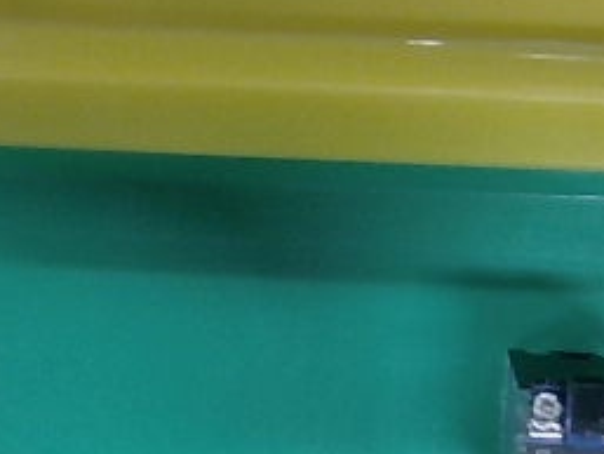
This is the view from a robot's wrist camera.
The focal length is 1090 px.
how much farther is the spot at (76, 401) compared to the spot at (297, 135)
(A) 11.1 centimetres
(B) 3.9 centimetres
(C) 6.6 centimetres
B
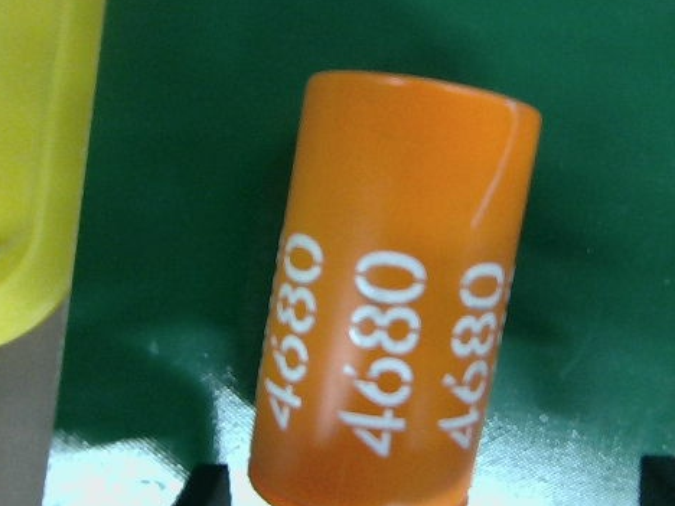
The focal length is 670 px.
how much farther is the spot at (36, 108) compared to the spot at (339, 464)
(A) 2.3 centimetres
(B) 4.4 centimetres
(C) 8.4 centimetres
(D) 1.2 centimetres
C
